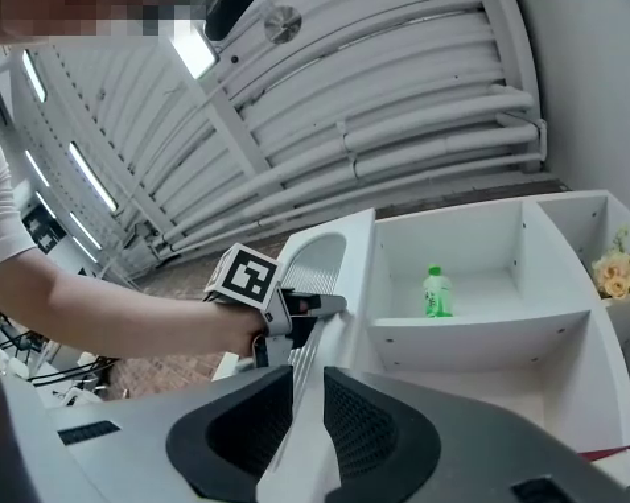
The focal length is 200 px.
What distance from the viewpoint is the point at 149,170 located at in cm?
192.9

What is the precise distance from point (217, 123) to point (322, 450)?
5.682 ft

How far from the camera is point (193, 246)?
1988 millimetres

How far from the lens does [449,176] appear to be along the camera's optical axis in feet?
3.11

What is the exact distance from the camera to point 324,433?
20.2cm

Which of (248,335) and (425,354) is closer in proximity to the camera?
(248,335)

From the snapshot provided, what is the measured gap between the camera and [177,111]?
4.543ft

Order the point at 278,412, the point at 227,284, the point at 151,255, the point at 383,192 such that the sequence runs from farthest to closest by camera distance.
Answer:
the point at 151,255, the point at 383,192, the point at 227,284, the point at 278,412

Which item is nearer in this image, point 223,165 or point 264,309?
point 264,309

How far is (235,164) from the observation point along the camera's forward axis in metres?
1.68

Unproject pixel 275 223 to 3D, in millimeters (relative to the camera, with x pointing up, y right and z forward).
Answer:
(223, -315, 1571)

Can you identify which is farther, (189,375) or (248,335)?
(189,375)

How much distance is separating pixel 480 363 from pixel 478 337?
13.2 cm

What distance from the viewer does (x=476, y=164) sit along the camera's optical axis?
0.84m

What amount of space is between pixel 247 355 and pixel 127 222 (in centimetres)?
420.4

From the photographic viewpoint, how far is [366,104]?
112.5cm

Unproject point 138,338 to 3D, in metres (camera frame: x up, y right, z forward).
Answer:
(-0.093, -0.197, 0.164)

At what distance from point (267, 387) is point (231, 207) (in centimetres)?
182.2

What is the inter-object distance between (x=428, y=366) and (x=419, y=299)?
0.712ft

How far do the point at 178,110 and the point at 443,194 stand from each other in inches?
85.17

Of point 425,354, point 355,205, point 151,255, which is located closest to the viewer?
point 425,354

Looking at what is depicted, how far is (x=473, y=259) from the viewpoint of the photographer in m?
0.51

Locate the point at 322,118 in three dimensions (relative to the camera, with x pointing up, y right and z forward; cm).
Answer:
(92.2, 5.7, 125.6)
